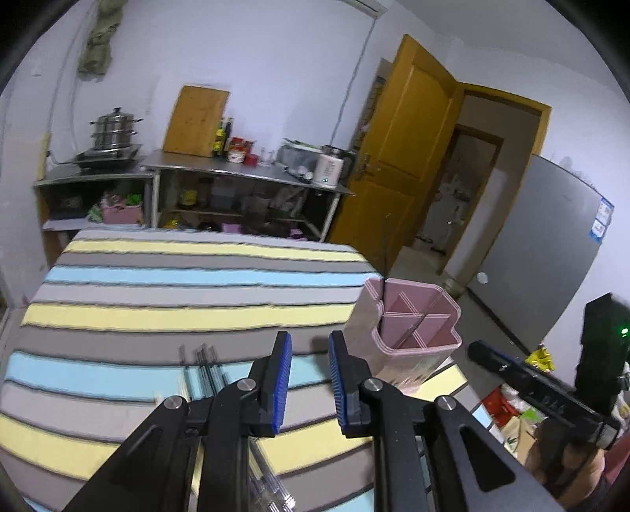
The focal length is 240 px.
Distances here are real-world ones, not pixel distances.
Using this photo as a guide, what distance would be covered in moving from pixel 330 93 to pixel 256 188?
0.881 meters

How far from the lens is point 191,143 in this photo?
1.152 m

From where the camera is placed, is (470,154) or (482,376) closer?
(482,376)

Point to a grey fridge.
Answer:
[540, 252]

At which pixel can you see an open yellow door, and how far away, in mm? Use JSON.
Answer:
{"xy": [402, 158], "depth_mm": 1500}

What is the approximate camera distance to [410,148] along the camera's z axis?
147.2cm

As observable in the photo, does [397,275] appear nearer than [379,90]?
No

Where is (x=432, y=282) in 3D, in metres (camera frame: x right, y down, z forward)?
(1.409, 0.077, 2.578)

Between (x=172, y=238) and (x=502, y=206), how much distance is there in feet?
10.035

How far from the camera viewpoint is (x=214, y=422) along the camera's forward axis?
0.055 m

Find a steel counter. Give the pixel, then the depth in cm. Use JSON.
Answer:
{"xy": [244, 169], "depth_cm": 115.9}

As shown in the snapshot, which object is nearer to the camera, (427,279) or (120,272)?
(120,272)

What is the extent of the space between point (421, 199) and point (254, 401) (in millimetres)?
2135

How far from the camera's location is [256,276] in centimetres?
45.7

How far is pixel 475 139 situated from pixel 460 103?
4.871ft

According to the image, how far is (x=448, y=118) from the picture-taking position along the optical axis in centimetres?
141.3

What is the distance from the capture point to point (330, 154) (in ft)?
4.028

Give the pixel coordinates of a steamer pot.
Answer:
[114,130]

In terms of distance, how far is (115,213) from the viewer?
2.771 feet

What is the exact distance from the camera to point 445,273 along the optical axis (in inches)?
112.42

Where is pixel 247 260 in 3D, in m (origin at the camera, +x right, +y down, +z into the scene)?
(-0.134, -0.031, 0.491)
